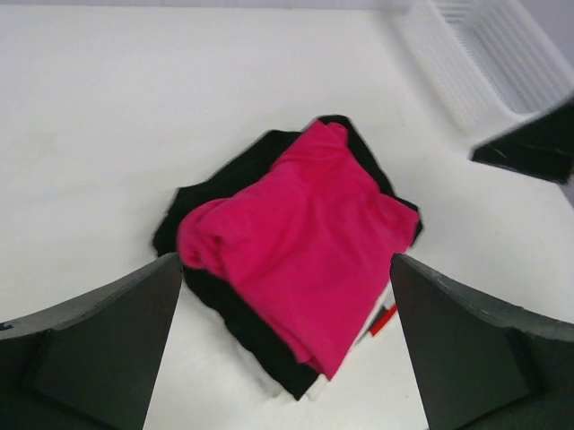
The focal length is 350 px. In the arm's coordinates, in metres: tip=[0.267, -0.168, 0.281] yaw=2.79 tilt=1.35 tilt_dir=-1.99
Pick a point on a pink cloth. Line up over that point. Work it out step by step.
Pink cloth: pixel (303, 242)
Spot straight below the gripper: (213, 340)
Error right in the picture ~ 0.069 m
Error up in the picture ~ 0.085 m
Picture right, in the arm's axes = (cos(yaw), sin(yaw)) = (cos(2.79), sin(2.79)) = (-0.939, 0.344)
Picture up, in the arm's axes = (-sin(yaw), cos(yaw)) = (-0.344, -0.939)
Move = error right * picture right + error up * picture up = 0.069 * (-0.939, 0.344) + 0.085 * (-0.344, -0.939) = (-0.094, -0.056) m
Target = tip + move = (0.267, -0.168) + (-0.094, -0.056) = (0.173, -0.224) m
Distance to move = sqrt((-0.094)**2 + (-0.056)**2) = 0.109 m
Lined up before the move (within 0.02 m)? 0.109 >= 0.02, so no
